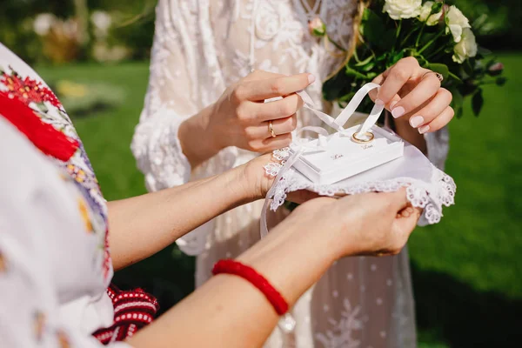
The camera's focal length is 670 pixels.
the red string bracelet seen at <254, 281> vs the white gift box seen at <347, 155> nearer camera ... red string bracelet
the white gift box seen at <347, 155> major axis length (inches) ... 4.3
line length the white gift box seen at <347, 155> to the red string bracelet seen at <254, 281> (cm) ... 18.4
